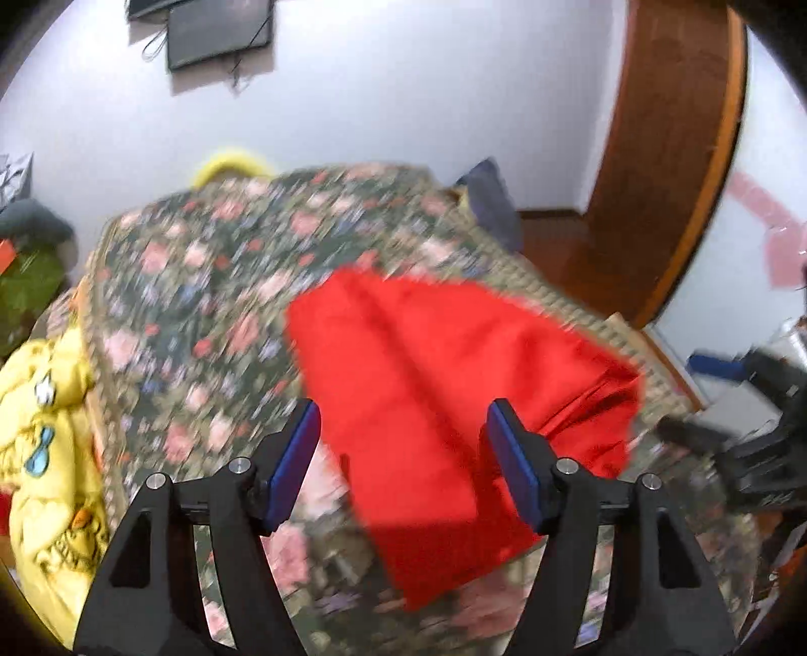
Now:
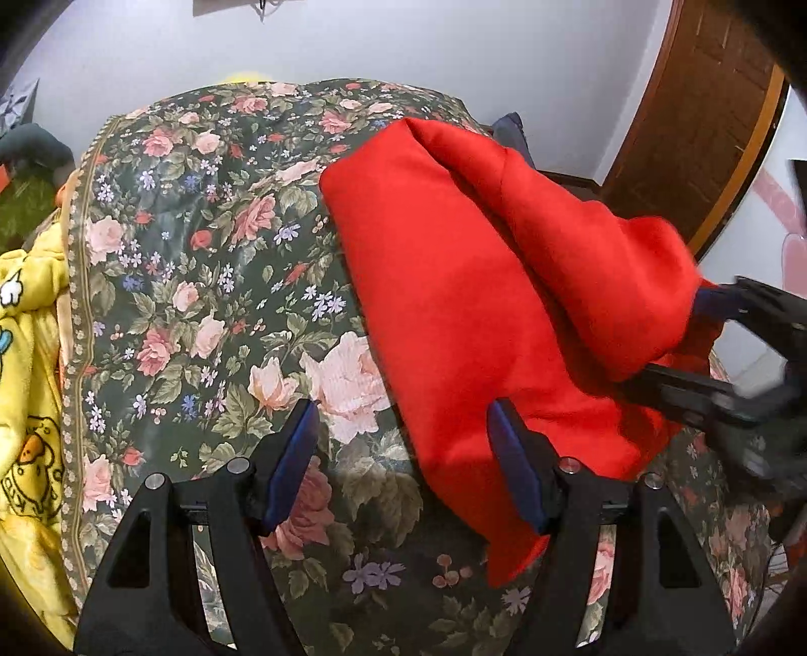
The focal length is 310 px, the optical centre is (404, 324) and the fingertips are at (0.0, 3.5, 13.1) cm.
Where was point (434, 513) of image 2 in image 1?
[378, 563]
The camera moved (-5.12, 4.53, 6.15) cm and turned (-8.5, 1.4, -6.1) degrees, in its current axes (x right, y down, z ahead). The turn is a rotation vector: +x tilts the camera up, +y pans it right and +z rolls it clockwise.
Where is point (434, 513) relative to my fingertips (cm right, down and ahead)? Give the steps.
Same point in image 1: (378, 563)
Lens distortion: too large to triangulate
Estimated depth ≈ 12.3 cm
Right of the camera ≈ 1.4 cm
Down from the camera ≈ 8.7 cm
From the fingertips = (right, down, depth) − fingertips = (1.4, 8.7, 12.3) − (0.0, 3.5, 13.1) = (1.4, 5.2, -0.8) cm
Between the fingers? no
